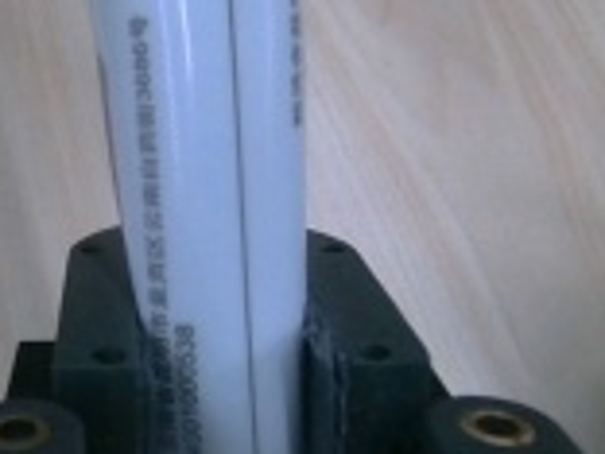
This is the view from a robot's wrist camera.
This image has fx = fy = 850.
Question: Out of the point at x=9, y=289 and the tube located at x=191, y=75, which is closer in?
Answer: The tube located at x=191, y=75, it seems.

Question: Is the point at x=215, y=176 nearer the camera than the point at x=428, y=145, or is it the reverse?
Answer: That would be the point at x=215, y=176.

Question: How far off is the tube located at x=191, y=75 from the point at x=9, y=289?
Answer: Somewhere around 15.9 cm.

